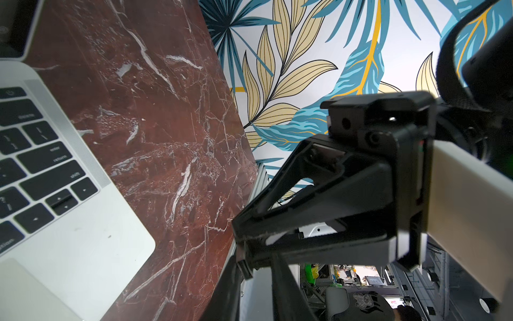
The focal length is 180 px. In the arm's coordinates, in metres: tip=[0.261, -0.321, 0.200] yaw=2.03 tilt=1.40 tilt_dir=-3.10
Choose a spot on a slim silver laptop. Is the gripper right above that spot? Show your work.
Slim silver laptop: at (77, 244)
Spot straight below the gripper: (256, 261)
Offset right in the image ≈ -0.003 m
Offset up in the image ≈ 0.025 m
Image right, in the arm's axes = (cos(yaw), sin(yaw)) = (cos(2.03), sin(2.03)) = (-0.443, 0.896)
Image up, in the arm's axes = (-sin(yaw), cos(yaw)) = (-0.896, -0.443)
Move = offset right × image right + offset up × image up = -0.003 × (-0.443, 0.896) + 0.025 × (-0.896, -0.443) = (-0.021, -0.014) m
Goal = tip + move = (0.261, -0.321) + (-0.021, -0.014) = (0.240, -0.335) m
Length of the move = √((-0.021)² + (-0.014)²) = 0.025 m
Lined up (within 0.02 m)? 0.025 ≥ 0.02, so no
